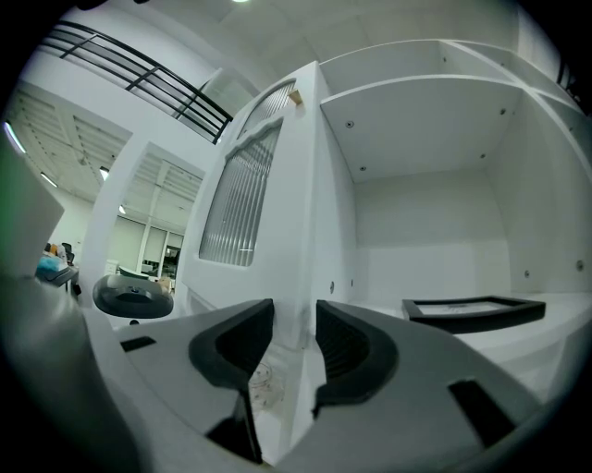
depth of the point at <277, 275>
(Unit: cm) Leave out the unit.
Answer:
12.6
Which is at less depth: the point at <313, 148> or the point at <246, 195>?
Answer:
point at <313, 148>
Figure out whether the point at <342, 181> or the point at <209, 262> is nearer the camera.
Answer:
point at <209, 262>
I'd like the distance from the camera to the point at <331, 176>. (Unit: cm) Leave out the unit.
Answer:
17.7
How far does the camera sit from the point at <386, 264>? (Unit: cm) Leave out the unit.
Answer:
27.4
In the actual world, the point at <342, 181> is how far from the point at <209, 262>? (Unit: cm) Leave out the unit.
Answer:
24.7
